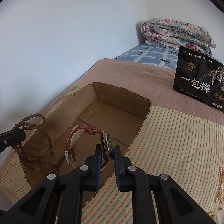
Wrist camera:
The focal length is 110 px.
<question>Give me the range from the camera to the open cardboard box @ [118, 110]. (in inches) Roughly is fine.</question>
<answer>11 in</answer>
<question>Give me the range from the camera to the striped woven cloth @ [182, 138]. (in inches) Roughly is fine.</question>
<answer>8 in</answer>
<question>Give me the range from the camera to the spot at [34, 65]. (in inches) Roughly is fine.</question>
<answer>11 in</answer>
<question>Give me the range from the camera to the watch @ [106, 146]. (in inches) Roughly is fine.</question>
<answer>4 in</answer>
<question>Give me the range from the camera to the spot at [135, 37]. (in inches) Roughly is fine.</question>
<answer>32 in</answer>
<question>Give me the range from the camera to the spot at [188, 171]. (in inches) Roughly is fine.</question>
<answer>6 in</answer>
